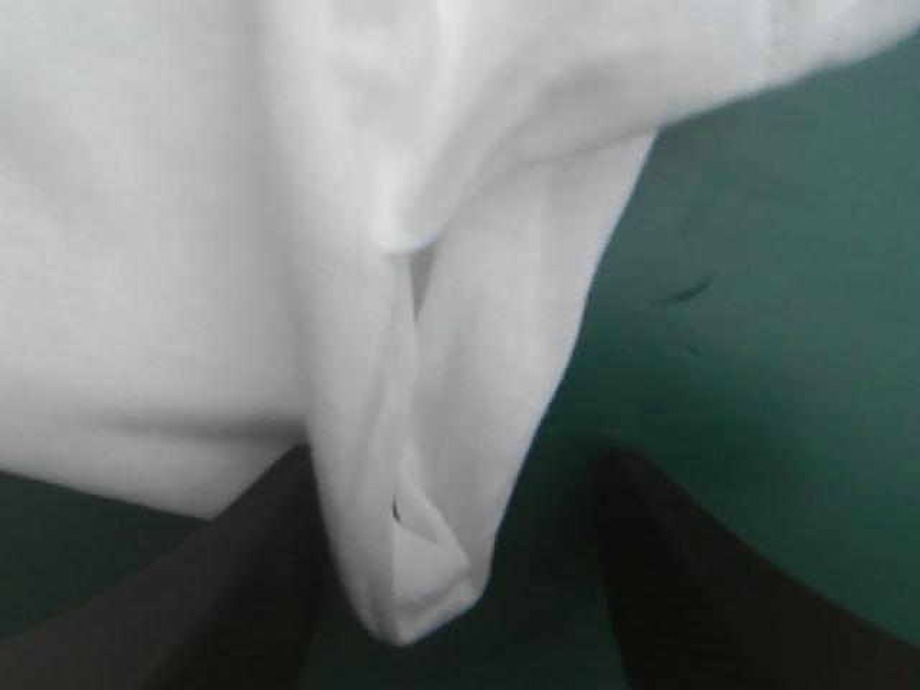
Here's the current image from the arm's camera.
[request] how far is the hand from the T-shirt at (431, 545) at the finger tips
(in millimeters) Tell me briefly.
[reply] Measured at the fingertips, my distance to the T-shirt at (431, 545) is 16 millimeters.
